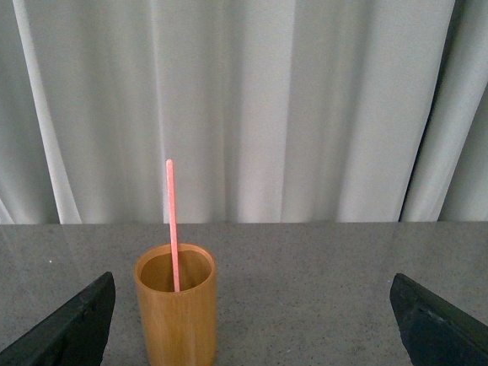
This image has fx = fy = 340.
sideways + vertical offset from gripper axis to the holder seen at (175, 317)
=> left: 5.0 cm, then down: 18.1 cm
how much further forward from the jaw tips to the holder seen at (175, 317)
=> ~14.8 cm
